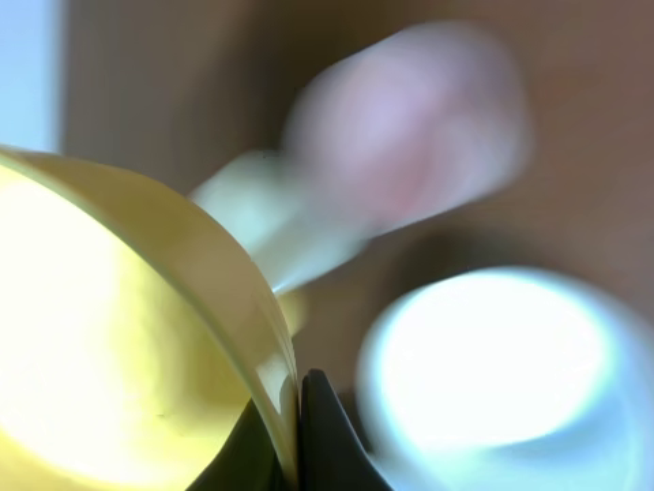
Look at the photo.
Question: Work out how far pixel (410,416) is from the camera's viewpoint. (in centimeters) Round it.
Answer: I'd estimate 28 cm.

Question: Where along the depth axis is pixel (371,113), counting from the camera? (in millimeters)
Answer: It's about 272 mm away.

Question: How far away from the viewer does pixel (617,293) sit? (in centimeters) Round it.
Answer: Approximately 21 cm.

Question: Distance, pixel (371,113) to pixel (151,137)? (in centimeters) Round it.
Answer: I'd say 23 cm.

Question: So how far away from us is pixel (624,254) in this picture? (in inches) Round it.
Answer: The camera is 8 in from pixel (624,254).

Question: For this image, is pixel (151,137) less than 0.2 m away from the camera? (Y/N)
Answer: N

